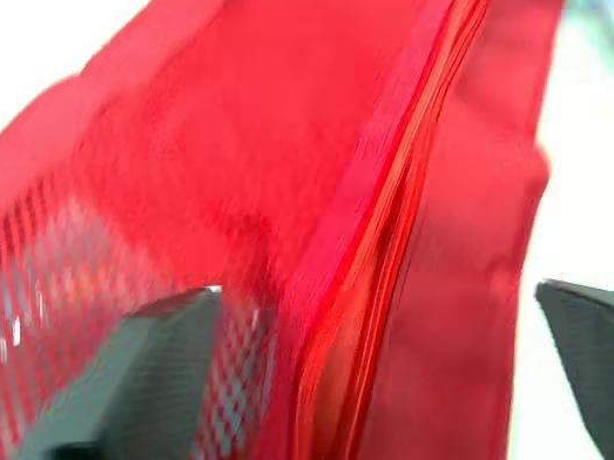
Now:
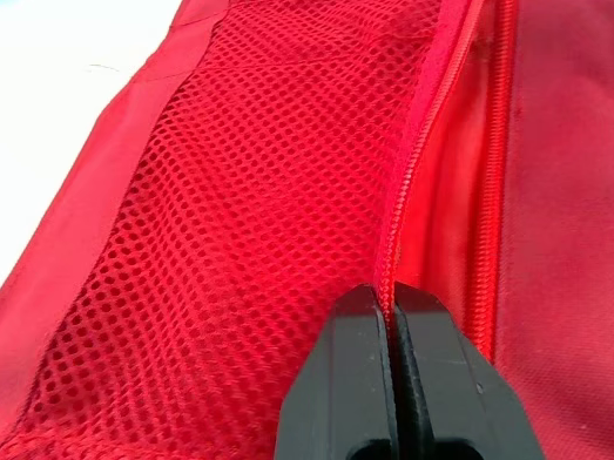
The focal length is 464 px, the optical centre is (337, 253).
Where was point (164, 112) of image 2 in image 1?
out of view
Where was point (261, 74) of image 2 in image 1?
out of view
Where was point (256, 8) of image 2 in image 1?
out of view
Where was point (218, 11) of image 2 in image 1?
out of view
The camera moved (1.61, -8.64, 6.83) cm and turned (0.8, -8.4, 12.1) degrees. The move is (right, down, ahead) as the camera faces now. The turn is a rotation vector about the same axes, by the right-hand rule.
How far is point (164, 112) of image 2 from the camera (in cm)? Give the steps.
Same point in image 1: out of view, so can't triangulate
Depth ≈ 15.5 cm
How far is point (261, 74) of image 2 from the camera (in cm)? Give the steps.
Same point in image 1: out of view, so can't triangulate
Depth ≈ 15.4 cm
